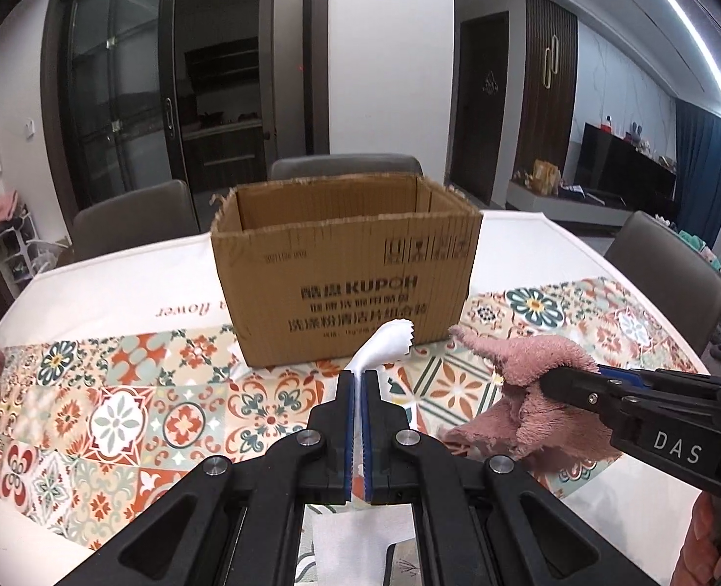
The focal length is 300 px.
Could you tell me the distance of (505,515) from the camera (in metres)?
0.043

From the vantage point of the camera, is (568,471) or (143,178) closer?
(568,471)

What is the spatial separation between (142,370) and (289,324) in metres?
0.204

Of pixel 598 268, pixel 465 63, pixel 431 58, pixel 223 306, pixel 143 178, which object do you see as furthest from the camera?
pixel 465 63

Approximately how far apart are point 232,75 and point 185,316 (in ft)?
11.432

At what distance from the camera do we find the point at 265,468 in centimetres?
6.0

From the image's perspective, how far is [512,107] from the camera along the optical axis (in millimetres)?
2076

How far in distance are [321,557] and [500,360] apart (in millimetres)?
185

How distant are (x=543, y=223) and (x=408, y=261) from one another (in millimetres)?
600

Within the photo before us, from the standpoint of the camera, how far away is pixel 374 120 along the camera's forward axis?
1.222 metres

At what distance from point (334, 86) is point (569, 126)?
239.6cm

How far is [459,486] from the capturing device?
5.4 cm

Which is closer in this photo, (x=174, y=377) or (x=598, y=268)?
(x=174, y=377)

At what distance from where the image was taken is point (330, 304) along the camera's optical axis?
262 millimetres

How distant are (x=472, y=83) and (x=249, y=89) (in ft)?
8.165

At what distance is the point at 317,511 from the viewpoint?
0.184m

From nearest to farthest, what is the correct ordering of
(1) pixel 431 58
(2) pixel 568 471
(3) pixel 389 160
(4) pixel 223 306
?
(2) pixel 568 471 → (4) pixel 223 306 → (3) pixel 389 160 → (1) pixel 431 58

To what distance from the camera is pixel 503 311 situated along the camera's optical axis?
37.7cm

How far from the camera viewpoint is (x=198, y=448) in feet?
0.713

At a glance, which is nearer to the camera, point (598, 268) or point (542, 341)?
point (542, 341)

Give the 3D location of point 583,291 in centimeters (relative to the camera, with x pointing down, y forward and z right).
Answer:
(-0.6, 41.9, 38.8)

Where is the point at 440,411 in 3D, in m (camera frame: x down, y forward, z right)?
(0.111, 0.260, 0.076)

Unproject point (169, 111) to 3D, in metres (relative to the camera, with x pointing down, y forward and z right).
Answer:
(-0.873, 1.021, -0.901)
